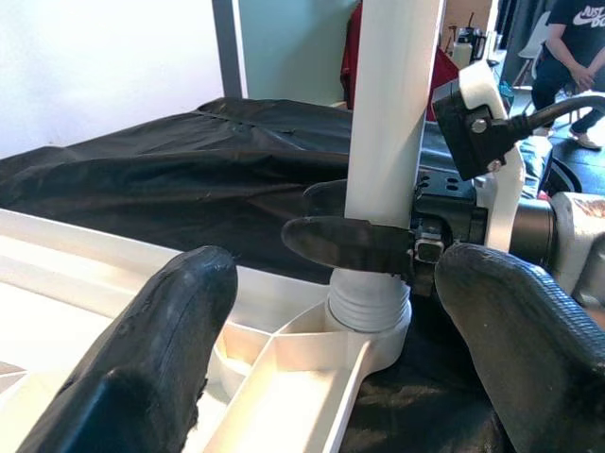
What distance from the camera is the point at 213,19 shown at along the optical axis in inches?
32.77

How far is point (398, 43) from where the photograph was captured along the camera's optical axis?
164 millimetres

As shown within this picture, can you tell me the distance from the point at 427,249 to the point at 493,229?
32 millimetres

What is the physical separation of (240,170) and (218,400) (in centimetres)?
27.7

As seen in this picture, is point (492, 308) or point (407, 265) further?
point (407, 265)

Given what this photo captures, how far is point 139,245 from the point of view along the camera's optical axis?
276 millimetres

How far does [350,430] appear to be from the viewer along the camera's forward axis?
0.643 ft

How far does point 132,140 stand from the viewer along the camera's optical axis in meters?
0.594

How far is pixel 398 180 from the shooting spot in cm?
18.8

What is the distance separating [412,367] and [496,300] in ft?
0.539

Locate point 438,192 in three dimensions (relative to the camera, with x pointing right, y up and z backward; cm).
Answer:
(6.2, 1.8, -18.5)

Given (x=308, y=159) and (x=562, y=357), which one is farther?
(x=308, y=159)

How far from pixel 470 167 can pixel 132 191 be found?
33.6 centimetres

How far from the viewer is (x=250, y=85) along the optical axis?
885 mm

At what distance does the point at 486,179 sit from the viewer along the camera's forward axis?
0.610 ft

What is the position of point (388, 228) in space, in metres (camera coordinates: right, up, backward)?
(0.039, 0.000, -0.191)

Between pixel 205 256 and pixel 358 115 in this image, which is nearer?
pixel 205 256
